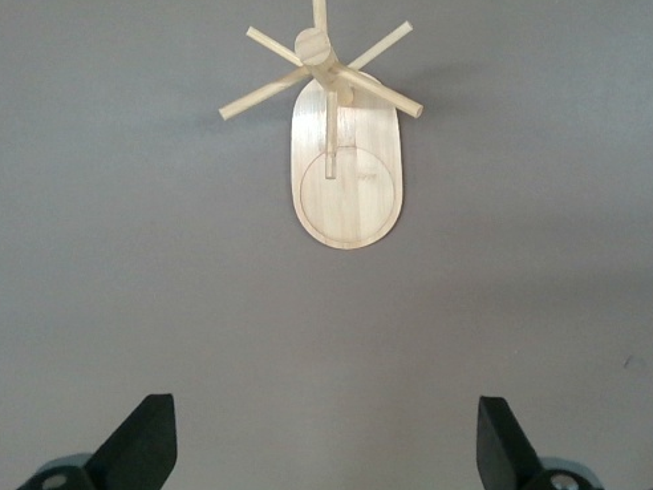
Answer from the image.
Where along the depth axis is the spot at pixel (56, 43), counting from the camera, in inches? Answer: About 26 in
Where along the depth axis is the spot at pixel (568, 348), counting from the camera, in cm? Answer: About 65 cm
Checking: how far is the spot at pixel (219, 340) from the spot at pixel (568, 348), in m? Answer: About 0.46 m
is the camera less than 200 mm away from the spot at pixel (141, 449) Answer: Yes
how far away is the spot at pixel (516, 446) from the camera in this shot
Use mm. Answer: About 119 mm
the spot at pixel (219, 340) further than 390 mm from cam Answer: Yes
